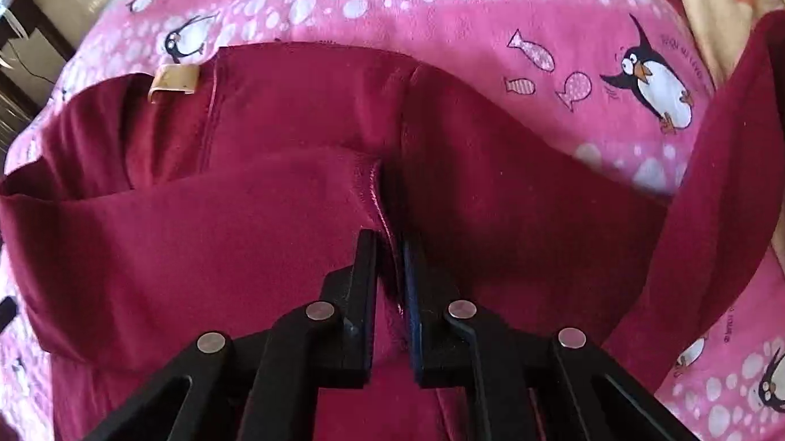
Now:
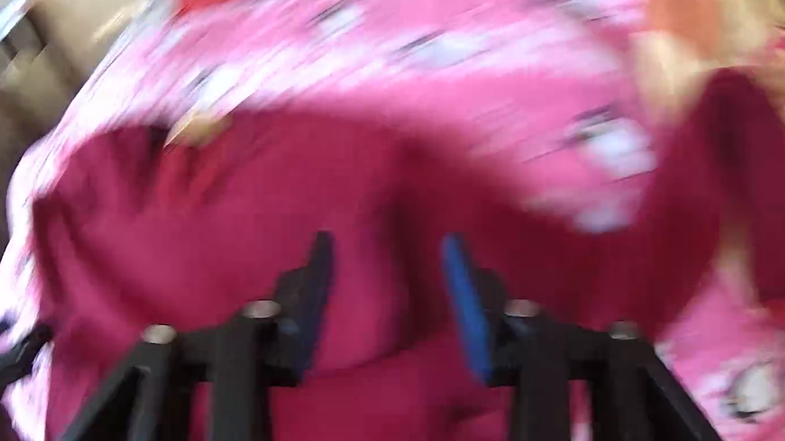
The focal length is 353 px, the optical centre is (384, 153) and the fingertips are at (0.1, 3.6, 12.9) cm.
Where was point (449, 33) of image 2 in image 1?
out of view
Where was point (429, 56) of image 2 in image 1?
out of view
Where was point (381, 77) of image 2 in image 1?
[388, 3]
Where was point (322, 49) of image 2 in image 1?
out of view
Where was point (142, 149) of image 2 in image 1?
[119, 110]
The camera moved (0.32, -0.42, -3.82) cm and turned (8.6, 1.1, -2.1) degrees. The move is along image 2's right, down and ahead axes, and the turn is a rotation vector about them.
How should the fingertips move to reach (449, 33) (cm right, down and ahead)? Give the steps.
In image 1: out of view, so can't triangulate
Depth ≈ 24.5 cm
Right of the camera ≈ 4.8 cm
Down from the camera ≈ -8.7 cm
Offset = (right, down, depth) − fingertips = (4.8, -8.7, 24.5) − (0.1, 3.6, 12.9) = (4.7, -12.3, 11.6) cm
Between the fingers? no
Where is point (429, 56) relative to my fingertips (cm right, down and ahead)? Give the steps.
In image 1: out of view, so can't triangulate
Depth ≈ 22.4 cm
Right of the camera ≈ 2.9 cm
Down from the camera ≈ -6.4 cm
Offset = (right, down, depth) − fingertips = (2.9, -6.4, 22.4) − (0.1, 3.6, 12.9) = (2.8, -10.0, 9.5) cm
Between the fingers? no
